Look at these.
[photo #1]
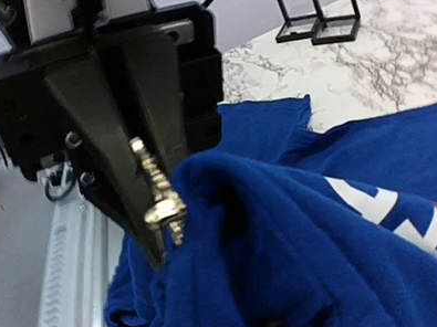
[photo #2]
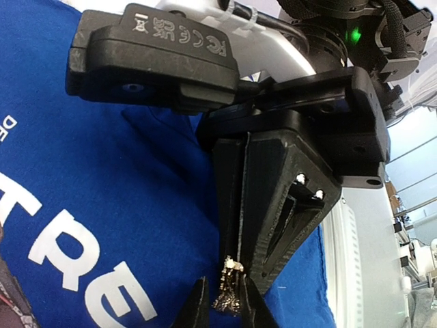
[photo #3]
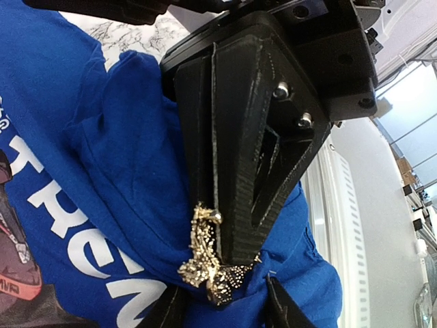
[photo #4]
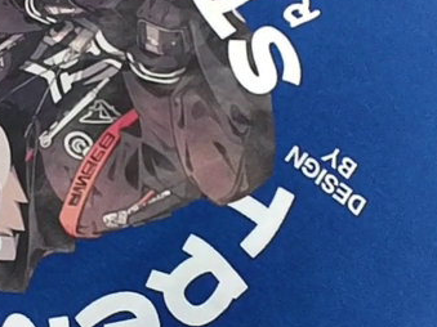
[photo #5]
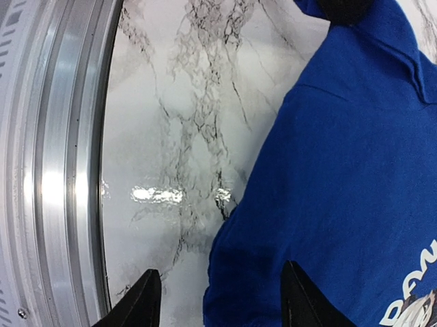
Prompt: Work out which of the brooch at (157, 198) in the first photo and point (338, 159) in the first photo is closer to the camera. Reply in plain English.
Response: Looking at the brooch at (157, 198) in the first photo and point (338, 159) in the first photo, the camera sits closer to the brooch at (157, 198) in the first photo.

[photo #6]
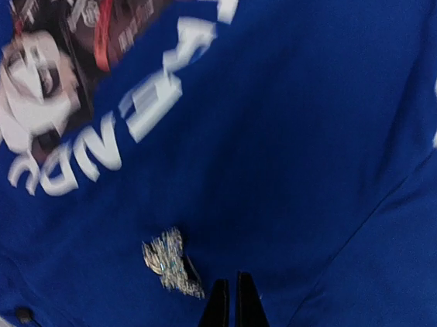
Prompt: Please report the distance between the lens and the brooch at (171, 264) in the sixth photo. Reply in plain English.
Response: From the lens, the brooch at (171, 264) in the sixth photo is about 5.5 inches away.

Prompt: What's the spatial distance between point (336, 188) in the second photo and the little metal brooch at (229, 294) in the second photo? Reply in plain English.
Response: The vector from point (336, 188) in the second photo to the little metal brooch at (229, 294) in the second photo has a length of 3.0 inches.

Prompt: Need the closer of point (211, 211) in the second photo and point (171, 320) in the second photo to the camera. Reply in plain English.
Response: Checking point (211, 211) in the second photo against point (171, 320) in the second photo, the one with less depth is point (171, 320) in the second photo.

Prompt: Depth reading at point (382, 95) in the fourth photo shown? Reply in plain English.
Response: Point (382, 95) in the fourth photo shown is at a depth of 7.0 inches.

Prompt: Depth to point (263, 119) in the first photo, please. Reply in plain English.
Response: The depth of point (263, 119) in the first photo is 17.6 inches.

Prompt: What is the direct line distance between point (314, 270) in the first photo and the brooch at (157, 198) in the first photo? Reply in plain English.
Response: The vector from point (314, 270) in the first photo to the brooch at (157, 198) in the first photo has a length of 1.6 inches.

